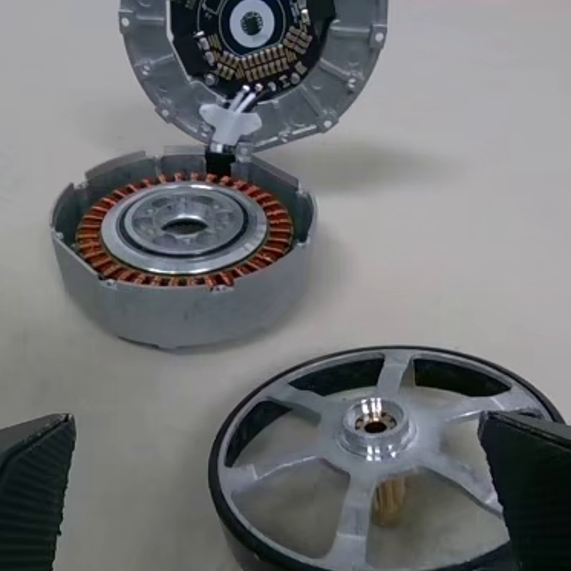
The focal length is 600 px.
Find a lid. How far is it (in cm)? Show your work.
Pixel: (254, 74)
Endpoints: (137, 75), (369, 75)
Size in the image = 369 - 137 = 232 px
Physical size ≈ 8.6 cm
Depth = focal length * physical size / size in the image = 600 * 8.6 / 232 = 22.2 cm
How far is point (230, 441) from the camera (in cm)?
14.9
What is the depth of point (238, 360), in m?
0.196
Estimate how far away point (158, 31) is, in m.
0.214
